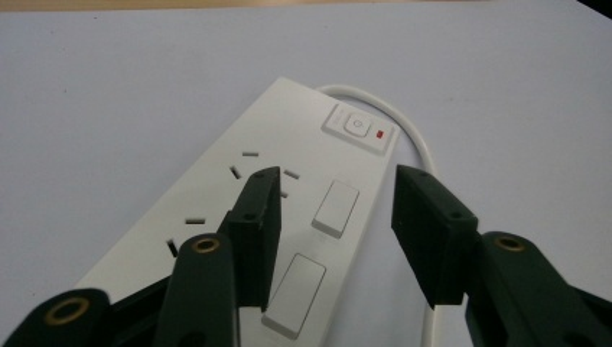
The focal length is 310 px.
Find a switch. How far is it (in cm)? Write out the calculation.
Location: (286, 314)
Endpoints: (279, 288), (311, 304)
Size in pixels = sqrt((311 - 279)^2 + (304 - 288)^2) = 36 px
Actual size: about 1.3 cm
Distance from the camera = focal length * actual size / size in pixels = 310 * 1.3 / 36 = 11.2 cm
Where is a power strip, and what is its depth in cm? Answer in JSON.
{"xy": [302, 133], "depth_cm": 17.2}
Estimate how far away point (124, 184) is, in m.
0.161
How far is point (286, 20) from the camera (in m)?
0.305
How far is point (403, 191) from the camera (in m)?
0.094
